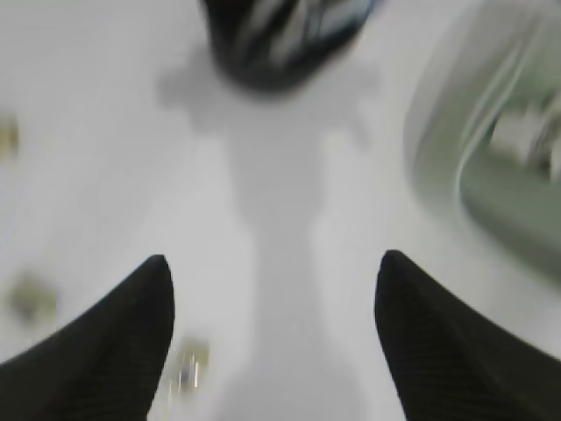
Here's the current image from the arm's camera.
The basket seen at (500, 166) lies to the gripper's right.
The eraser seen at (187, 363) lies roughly 20.8 centimetres from the fingertips.
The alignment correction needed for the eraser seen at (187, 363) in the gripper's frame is 6.1 centimetres left and 15.5 centimetres down.
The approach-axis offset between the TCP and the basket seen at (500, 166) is 19.0 centimetres.
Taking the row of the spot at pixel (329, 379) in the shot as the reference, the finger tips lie above it.
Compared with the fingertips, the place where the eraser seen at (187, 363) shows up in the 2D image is lower.
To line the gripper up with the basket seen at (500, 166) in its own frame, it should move 16.4 centimetres right and 3.8 centimetres down.
